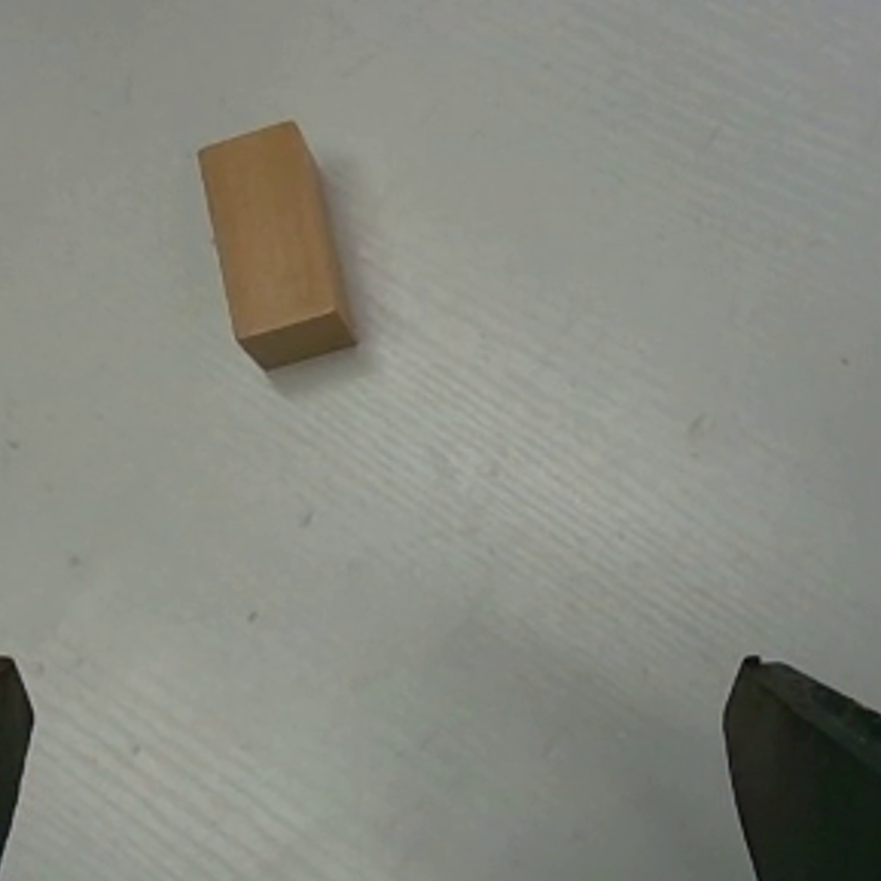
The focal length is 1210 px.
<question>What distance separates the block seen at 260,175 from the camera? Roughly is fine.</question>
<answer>28 cm</answer>
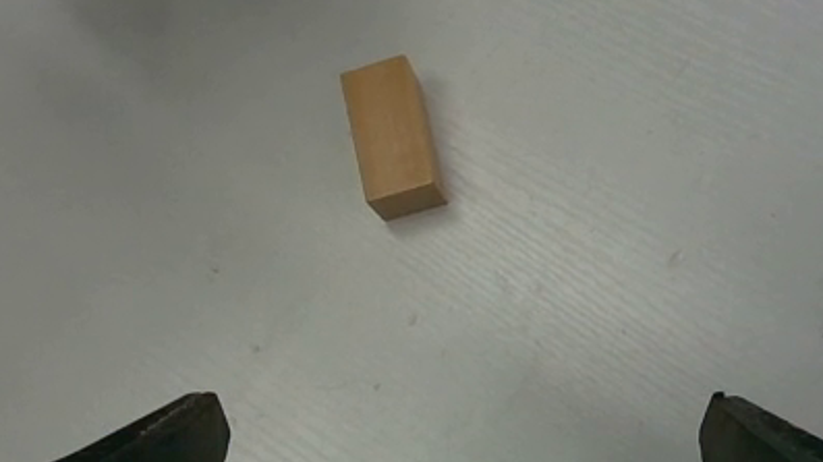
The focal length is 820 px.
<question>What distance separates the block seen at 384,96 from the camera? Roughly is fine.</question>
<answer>28 cm</answer>
